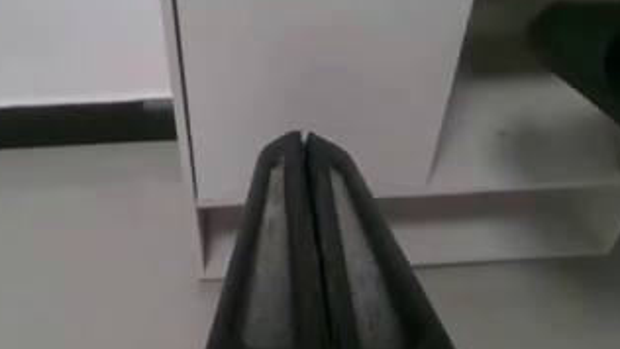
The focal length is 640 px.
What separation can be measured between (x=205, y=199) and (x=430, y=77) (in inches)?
8.24

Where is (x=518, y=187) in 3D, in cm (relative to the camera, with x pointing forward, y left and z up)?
(60.3, -18.8, -1.2)

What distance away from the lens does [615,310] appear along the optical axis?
66.5 centimetres

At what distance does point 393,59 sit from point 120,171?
0.372 meters

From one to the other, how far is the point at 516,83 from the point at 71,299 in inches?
19.93

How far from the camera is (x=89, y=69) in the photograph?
0.678 m

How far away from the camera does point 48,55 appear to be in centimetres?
66.0

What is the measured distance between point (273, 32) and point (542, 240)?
41.5 cm

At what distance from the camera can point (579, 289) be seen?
679 millimetres

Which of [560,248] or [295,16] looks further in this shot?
[560,248]

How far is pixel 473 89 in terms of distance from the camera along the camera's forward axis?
0.680 metres

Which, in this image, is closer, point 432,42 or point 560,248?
point 432,42

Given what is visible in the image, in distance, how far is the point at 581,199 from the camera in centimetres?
72.1

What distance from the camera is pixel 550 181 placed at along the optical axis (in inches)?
23.96

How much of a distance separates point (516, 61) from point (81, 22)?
1.519ft

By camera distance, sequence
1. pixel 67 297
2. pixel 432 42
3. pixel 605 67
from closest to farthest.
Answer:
pixel 605 67, pixel 432 42, pixel 67 297

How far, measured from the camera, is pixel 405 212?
703 mm

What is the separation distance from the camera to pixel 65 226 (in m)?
0.660

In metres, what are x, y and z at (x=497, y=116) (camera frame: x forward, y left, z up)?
(0.657, -0.184, 0.057)

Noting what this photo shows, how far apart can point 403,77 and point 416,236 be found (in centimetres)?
24.3

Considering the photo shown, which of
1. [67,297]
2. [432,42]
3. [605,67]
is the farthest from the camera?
[67,297]

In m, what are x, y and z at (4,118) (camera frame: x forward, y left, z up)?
(0.689, 0.345, 0.063)
